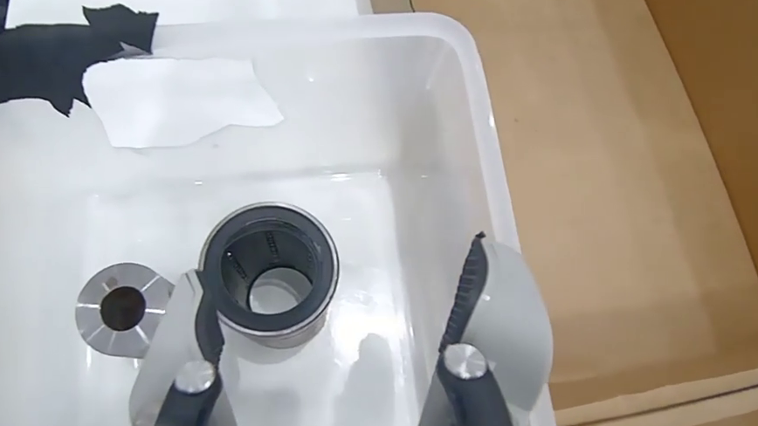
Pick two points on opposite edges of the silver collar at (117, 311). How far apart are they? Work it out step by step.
True size ~ 3.8 cm
Opposite edges: (100, 352), (138, 264)
Apparent size = sqrt((138 - 100)**2 + (352 - 264)**2) = 96 px
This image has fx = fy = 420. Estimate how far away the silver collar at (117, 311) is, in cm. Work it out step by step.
Depth = focal length * true size / apparent size = 420 * 3.8 / 96 = 16.6 cm
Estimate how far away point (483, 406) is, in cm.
7.9
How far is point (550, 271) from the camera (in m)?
0.232
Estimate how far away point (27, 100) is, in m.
0.159
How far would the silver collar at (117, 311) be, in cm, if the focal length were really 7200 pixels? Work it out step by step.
Depth = focal length * true size / apparent size = 7200 * 3.8 / 96 = 285.0 cm
